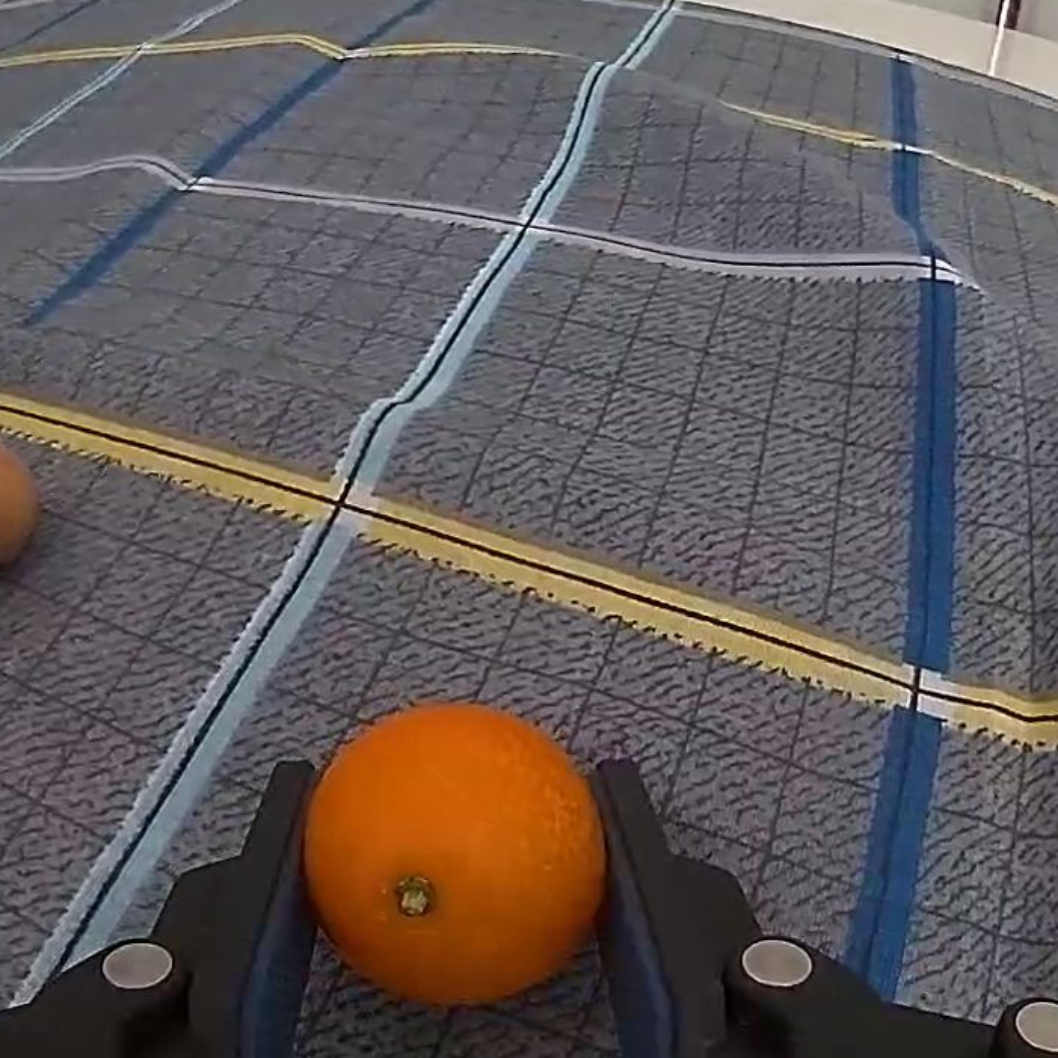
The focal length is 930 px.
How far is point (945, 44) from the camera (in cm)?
35.3
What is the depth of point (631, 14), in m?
0.35
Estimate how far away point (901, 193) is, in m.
0.24
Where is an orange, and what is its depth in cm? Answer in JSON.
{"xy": [449, 827], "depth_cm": 9.2}
